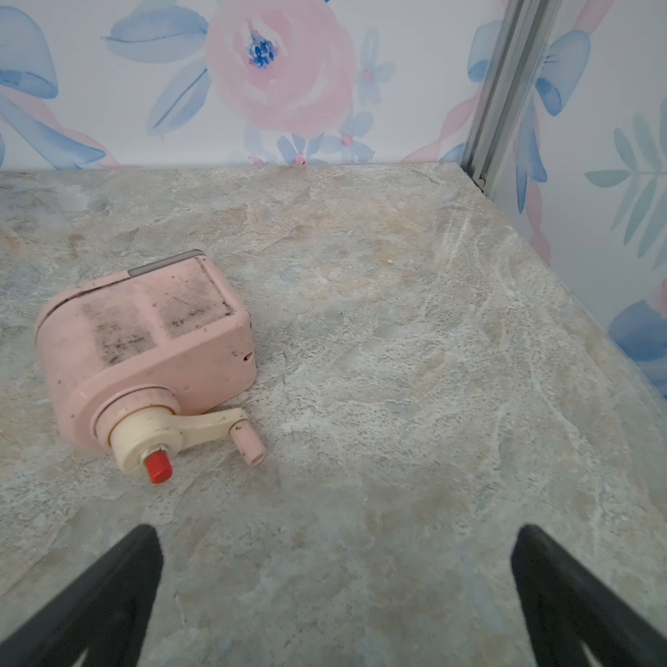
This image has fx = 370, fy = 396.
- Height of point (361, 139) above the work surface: 1.8 centimetres
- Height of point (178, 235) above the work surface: 0.0 centimetres
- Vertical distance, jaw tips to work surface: 8.5 centimetres
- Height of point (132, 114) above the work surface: 3.6 centimetres
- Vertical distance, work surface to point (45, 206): 0.0 centimetres
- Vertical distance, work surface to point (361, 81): 7.2 centimetres
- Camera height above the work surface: 18.8 centimetres
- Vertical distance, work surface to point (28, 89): 5.4 centimetres
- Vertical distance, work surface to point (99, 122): 2.8 centimetres
